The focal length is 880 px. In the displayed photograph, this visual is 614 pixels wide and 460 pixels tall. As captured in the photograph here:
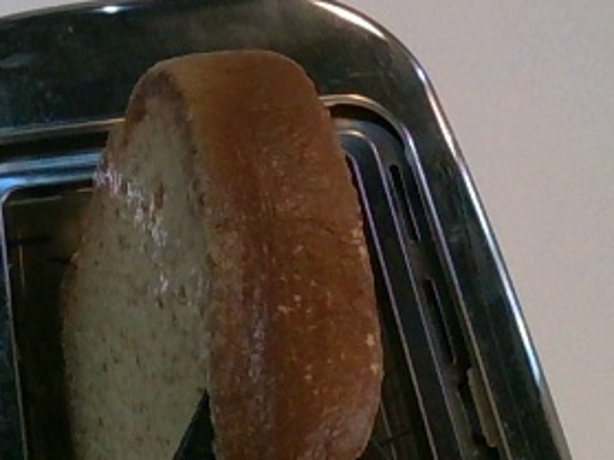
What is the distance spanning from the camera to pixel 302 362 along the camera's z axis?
0.081 metres

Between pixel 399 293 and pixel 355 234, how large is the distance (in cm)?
13.5

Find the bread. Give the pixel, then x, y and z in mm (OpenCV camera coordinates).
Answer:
[210, 278], at (-10, 5, 85)

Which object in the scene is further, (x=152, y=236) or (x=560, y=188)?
(x=560, y=188)

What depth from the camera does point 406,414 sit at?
0.215 meters

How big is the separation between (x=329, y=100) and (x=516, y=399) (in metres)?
0.089

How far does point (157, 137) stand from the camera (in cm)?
11.0

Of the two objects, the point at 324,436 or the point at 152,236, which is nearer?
the point at 324,436

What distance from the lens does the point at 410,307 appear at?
22.1cm

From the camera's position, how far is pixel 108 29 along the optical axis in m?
0.229

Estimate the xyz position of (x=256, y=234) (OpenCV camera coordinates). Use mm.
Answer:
(-5, 0, 85)

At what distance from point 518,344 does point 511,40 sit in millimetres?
324

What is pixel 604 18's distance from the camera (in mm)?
532

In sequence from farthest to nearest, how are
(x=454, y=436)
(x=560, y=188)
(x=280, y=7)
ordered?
(x=560, y=188) → (x=280, y=7) → (x=454, y=436)

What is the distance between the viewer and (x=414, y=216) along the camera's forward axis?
0.760 ft

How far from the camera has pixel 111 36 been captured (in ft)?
0.746

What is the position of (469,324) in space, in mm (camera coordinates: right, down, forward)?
(39, 23, 221)

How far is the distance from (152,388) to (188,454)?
0.048 meters
